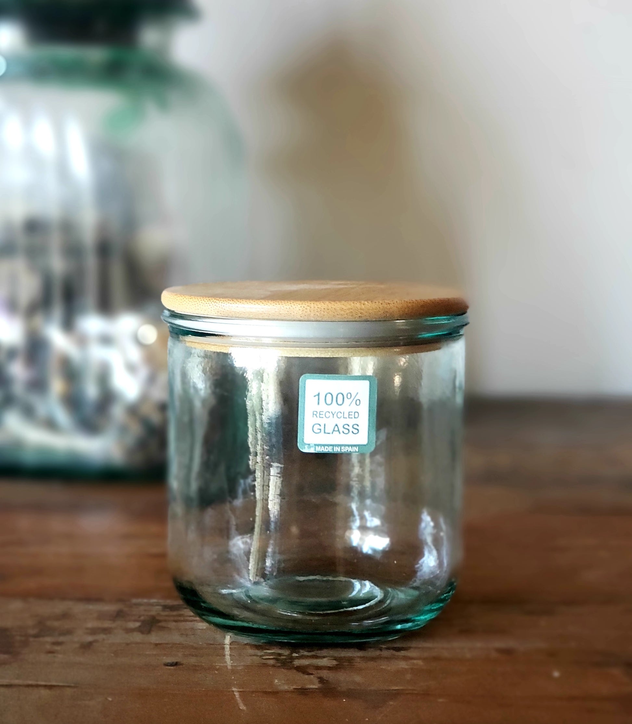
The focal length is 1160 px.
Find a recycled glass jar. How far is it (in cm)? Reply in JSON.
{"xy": [315, 455], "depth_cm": 40.0}
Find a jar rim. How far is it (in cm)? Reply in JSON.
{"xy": [321, 329], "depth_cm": 36.7}
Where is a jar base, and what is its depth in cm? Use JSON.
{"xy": [319, 610], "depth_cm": 38.8}
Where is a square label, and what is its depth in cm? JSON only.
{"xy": [336, 413], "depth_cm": 37.5}
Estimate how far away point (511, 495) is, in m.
0.549
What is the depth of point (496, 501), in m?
0.542
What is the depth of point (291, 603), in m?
0.391
